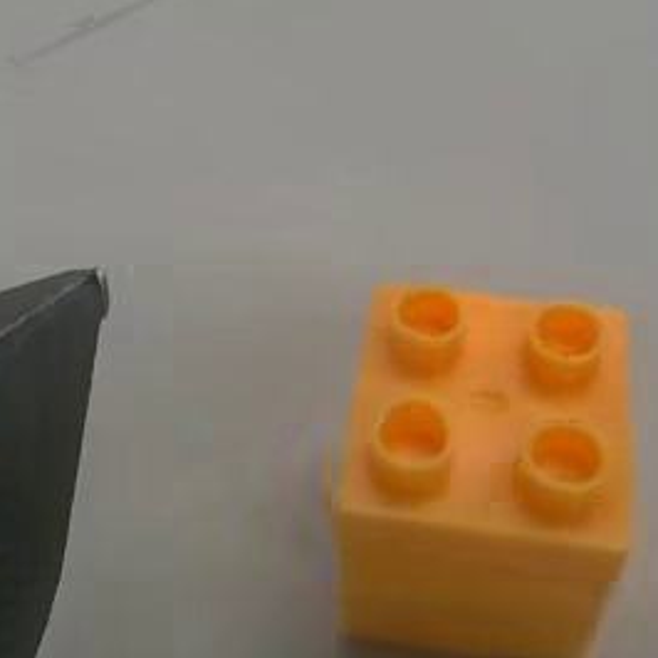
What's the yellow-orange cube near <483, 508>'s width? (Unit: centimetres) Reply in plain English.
I'd estimate 3.3 centimetres.
